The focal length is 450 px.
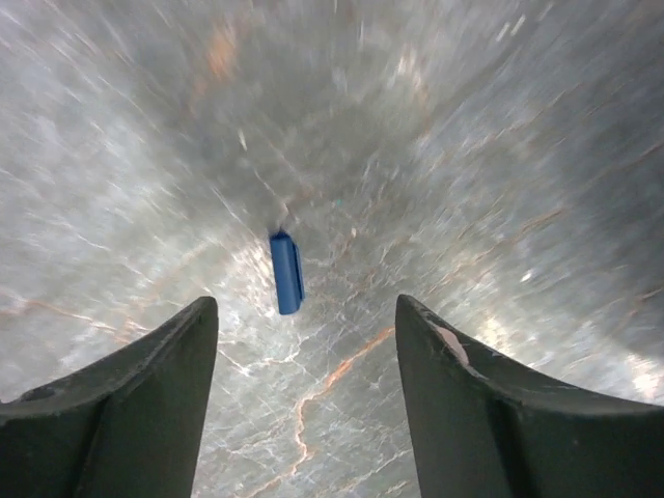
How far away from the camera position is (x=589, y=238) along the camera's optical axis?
0.846ft

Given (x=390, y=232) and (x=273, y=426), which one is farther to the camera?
(x=273, y=426)

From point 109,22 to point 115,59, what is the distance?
0.046 ft

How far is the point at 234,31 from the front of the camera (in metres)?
0.19

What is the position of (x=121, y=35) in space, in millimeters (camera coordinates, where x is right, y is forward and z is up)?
(-87, 180, 88)

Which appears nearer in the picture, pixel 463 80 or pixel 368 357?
pixel 463 80

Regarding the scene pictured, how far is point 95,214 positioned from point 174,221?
3.6 cm

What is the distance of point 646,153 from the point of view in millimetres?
244

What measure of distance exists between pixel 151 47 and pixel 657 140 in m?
0.25

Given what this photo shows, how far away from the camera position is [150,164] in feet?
0.66

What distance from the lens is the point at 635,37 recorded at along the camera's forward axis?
0.22 m

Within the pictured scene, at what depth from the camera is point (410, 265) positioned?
0.800ft

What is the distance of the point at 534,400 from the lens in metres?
0.07

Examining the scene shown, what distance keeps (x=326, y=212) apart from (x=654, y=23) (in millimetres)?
179

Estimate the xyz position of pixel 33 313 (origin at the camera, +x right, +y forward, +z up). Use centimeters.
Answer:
(-15.0, 21.7, -3.3)

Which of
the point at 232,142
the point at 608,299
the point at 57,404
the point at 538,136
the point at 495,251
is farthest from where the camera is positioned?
the point at 608,299

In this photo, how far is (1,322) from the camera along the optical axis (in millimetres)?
216

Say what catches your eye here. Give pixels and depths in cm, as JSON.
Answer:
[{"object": "blue cap", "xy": [286, 272], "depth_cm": 22.8}]
